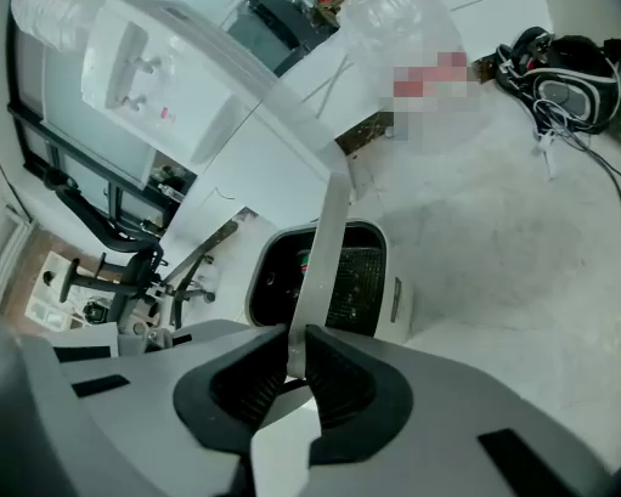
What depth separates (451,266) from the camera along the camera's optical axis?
1.095 ft

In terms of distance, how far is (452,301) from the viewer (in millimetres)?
308

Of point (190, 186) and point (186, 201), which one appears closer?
point (186, 201)

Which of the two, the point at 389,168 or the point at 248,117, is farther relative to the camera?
the point at 389,168

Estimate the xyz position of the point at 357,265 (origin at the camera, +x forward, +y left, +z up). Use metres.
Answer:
(0.314, -0.082, -0.030)

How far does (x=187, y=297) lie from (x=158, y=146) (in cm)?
99.7

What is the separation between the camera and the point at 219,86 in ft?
0.892

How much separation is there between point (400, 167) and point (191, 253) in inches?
68.59

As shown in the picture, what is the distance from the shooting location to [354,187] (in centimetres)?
60.2

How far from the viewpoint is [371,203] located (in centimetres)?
53.9

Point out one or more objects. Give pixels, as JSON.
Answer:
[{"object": "dispenser", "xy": [140, 63]}]

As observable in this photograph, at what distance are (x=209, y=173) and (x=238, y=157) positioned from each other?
11.4cm

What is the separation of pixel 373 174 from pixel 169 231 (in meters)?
1.523

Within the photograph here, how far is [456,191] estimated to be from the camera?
14.85 inches

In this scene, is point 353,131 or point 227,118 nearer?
point 227,118

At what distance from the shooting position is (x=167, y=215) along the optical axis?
1.261m

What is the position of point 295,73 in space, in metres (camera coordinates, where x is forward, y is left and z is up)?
(0.456, 0.038, 0.575)

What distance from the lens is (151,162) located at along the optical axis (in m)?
1.036
